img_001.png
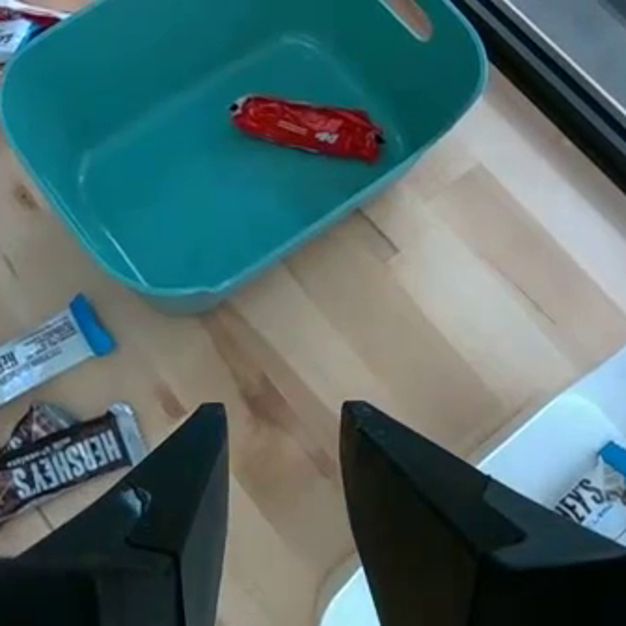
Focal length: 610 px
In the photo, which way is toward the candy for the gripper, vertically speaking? up
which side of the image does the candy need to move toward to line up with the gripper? left
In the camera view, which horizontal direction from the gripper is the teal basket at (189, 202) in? left
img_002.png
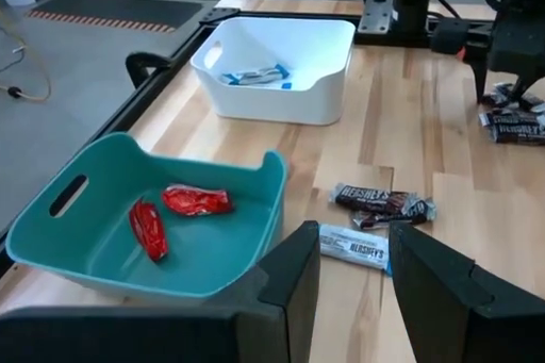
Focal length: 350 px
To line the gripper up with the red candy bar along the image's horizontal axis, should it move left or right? left
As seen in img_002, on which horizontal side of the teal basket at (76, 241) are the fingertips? right
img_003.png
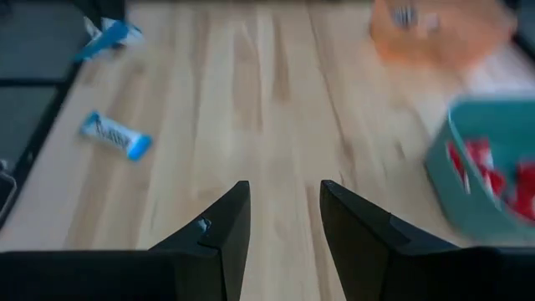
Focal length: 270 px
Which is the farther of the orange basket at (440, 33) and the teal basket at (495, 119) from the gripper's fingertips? the orange basket
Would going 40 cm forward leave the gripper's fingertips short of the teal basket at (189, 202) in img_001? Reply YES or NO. NO
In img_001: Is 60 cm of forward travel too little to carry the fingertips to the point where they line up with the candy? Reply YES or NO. NO
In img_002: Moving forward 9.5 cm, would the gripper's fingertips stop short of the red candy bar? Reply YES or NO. YES
